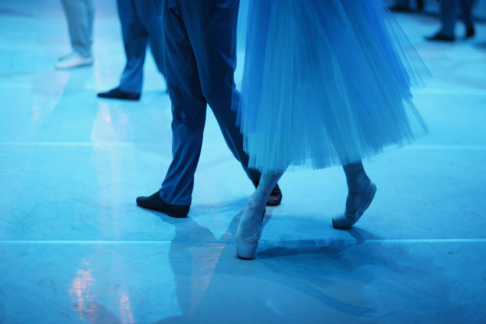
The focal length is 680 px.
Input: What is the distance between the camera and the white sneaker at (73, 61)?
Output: 165.8 in
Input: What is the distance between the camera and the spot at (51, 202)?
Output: 98.0 in
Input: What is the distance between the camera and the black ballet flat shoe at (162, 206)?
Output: 96.9 in
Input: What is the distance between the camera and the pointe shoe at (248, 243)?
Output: 86.8 in
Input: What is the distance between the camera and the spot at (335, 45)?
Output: 82.2 in
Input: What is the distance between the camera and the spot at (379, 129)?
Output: 83.8 in
